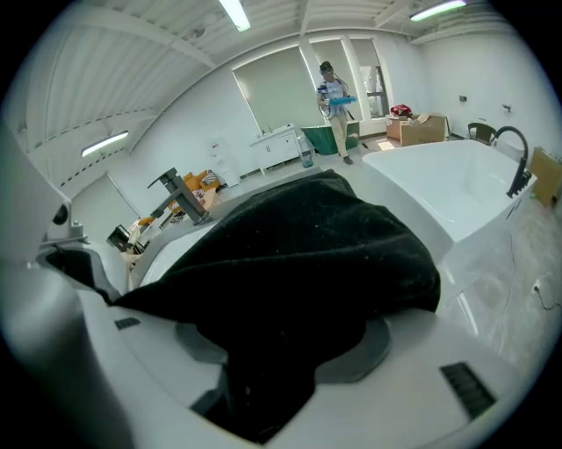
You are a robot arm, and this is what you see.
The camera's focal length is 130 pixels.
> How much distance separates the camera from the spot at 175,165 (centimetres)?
308cm
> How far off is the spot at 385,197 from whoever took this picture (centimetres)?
59cm
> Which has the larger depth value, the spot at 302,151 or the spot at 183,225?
the spot at 302,151
